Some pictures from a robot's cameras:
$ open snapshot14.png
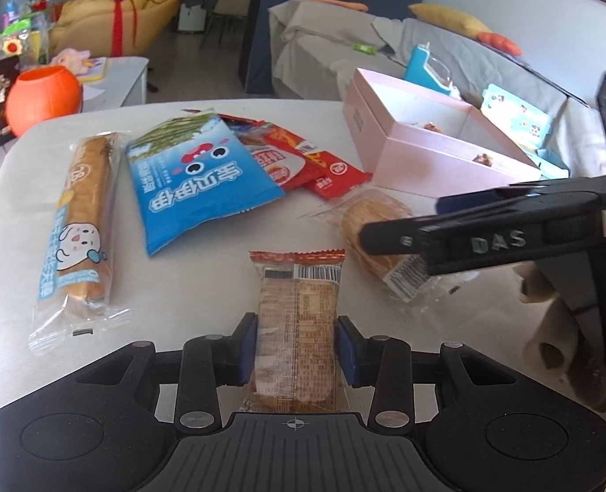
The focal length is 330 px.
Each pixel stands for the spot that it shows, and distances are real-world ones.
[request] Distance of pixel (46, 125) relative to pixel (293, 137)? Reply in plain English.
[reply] Around 0.288 m, point to point.
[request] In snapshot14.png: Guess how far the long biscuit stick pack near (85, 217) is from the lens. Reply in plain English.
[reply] About 0.155 m from the camera.
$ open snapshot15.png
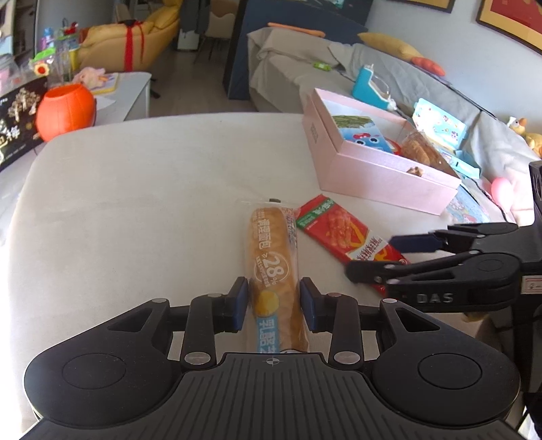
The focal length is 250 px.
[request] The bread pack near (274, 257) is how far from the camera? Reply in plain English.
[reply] Depth: 0.140 m.
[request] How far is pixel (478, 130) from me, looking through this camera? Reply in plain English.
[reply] Pixel (478, 130) sits about 0.756 m away.
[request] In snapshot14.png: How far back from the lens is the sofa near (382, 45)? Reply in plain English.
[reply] 1.524 m or so.
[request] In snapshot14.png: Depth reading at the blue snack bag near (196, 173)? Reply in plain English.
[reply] The blue snack bag near (196, 173) sits about 0.215 m away.
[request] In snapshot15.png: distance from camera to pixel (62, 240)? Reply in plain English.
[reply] That's 0.161 m.
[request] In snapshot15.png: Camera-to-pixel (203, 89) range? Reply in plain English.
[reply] Its depth is about 1.886 m.
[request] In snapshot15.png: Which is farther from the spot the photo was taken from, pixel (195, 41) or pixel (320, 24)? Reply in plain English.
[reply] It would be pixel (195, 41).
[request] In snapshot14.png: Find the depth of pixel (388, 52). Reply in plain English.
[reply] Its depth is about 1.539 m.
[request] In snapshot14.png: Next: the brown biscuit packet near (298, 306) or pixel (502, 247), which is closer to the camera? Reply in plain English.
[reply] Looks like pixel (502, 247).
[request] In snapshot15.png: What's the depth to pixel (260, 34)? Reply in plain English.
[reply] Approximately 1.395 m.
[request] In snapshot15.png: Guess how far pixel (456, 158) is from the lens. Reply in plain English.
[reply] Around 0.719 m.
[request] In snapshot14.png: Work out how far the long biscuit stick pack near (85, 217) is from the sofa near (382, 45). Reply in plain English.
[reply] Roughly 1.823 m in a straight line.
